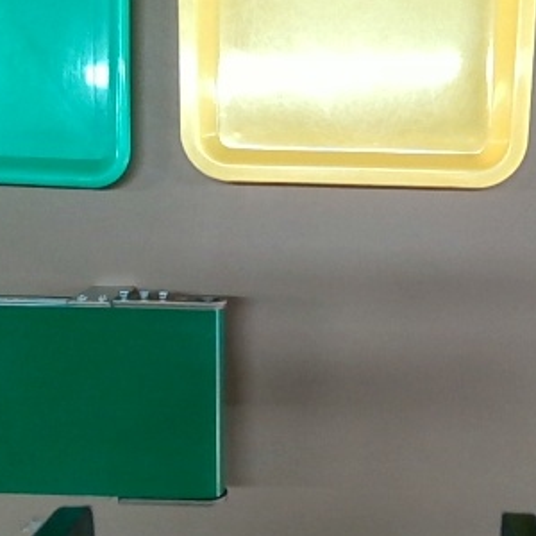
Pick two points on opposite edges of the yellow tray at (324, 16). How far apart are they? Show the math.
True span ≈ 26.3 cm
Edges: (181, 16), (535, 16)
Apparent span = 535 - 181 = 354 px
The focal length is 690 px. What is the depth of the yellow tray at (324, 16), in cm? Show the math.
Distance = focal length · true span / apparent span = 690 · 26.3 / 354 = 51.3 cm
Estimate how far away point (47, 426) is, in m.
0.518
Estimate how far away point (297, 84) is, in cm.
54.3
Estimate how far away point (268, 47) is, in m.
0.538
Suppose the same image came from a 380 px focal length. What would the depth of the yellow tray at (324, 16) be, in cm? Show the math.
Distance = focal length · true span / apparent span = 380 · 26.3 / 354 = 28.2 cm
